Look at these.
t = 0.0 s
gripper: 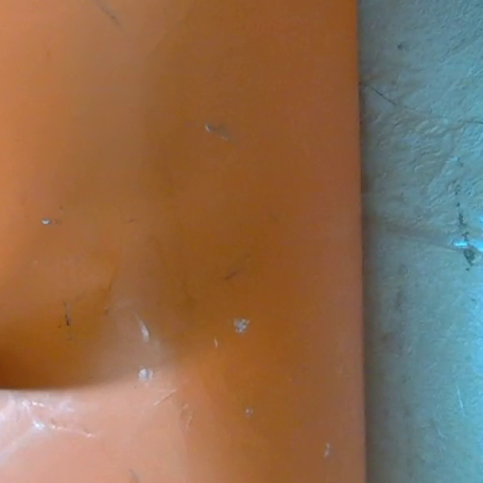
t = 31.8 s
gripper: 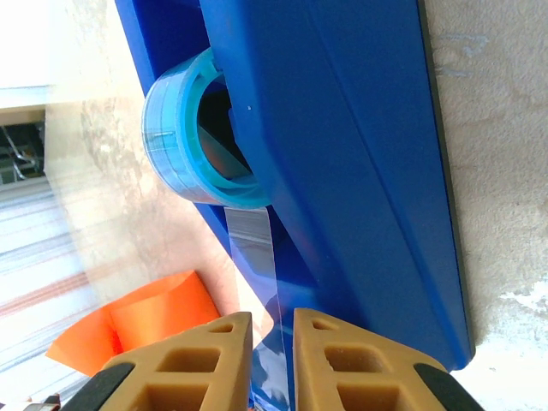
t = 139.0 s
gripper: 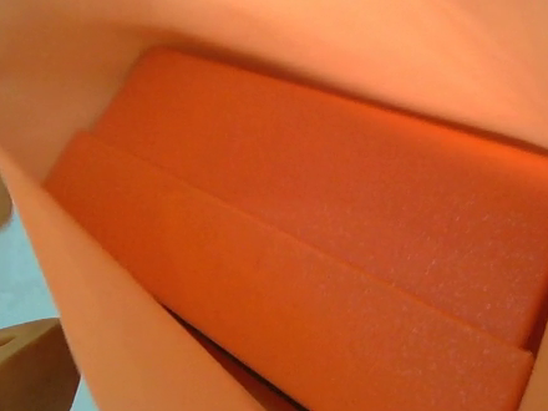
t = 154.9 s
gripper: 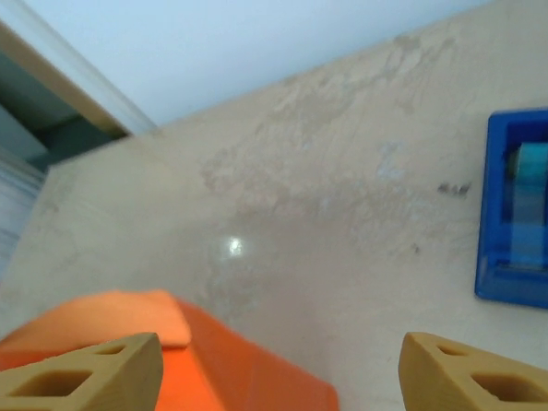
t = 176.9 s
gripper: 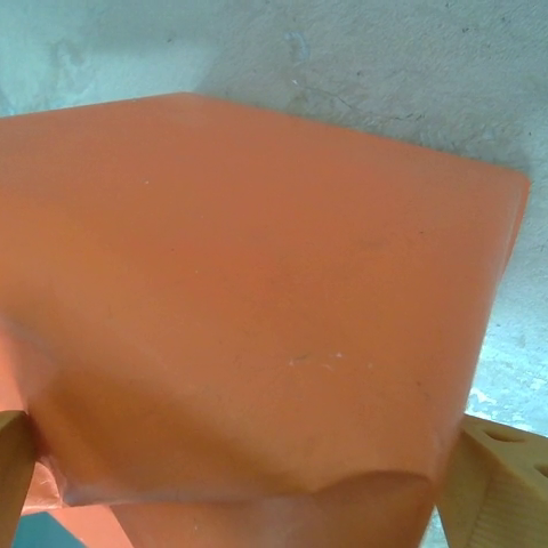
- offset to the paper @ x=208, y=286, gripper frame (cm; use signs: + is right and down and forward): (-0.4, -3.3, 0.5)
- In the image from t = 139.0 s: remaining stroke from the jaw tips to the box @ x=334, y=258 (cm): 2.0
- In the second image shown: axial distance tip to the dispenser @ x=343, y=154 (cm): 0.5
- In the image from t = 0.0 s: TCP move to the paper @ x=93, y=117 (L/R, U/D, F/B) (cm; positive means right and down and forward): (-2.2, -4.1, 1.1)
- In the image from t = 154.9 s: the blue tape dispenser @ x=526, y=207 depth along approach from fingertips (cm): 17.5
